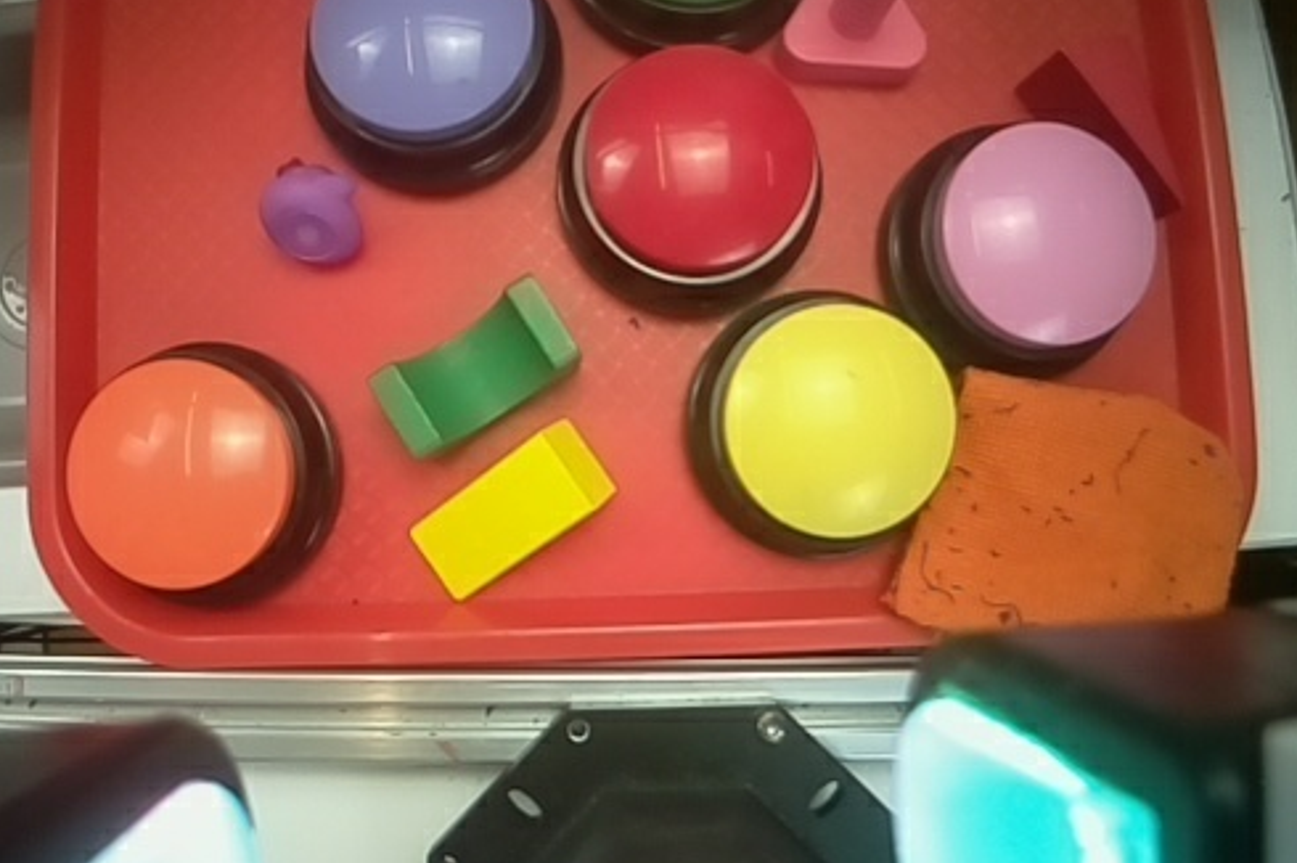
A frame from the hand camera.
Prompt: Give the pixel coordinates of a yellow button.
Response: (840,422)

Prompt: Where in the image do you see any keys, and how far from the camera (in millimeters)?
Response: No keys in view

